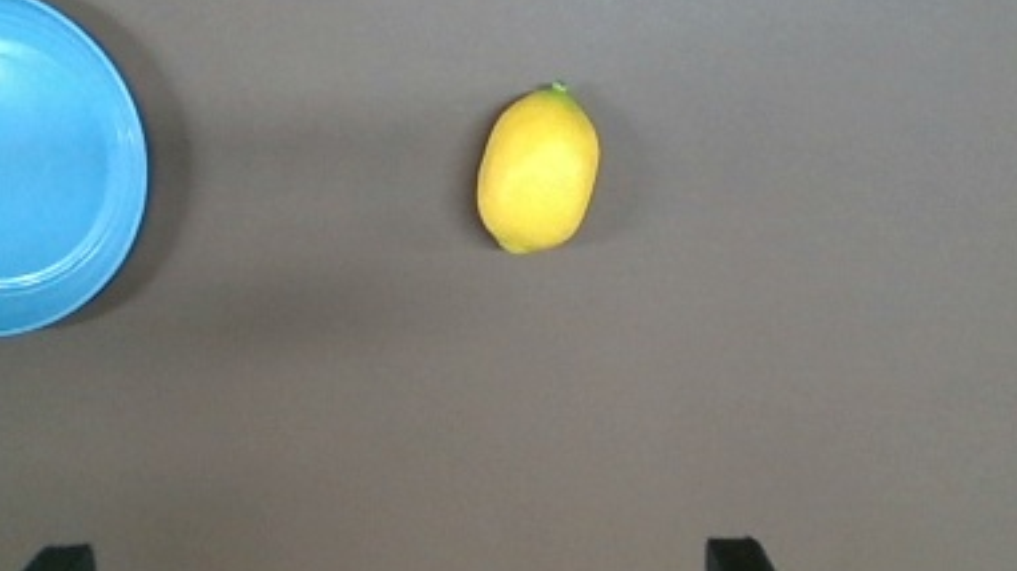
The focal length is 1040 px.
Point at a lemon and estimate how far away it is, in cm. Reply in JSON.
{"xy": [540, 150], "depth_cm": 50.8}
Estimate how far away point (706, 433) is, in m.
0.613
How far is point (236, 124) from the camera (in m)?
0.587
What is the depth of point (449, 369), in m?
0.609
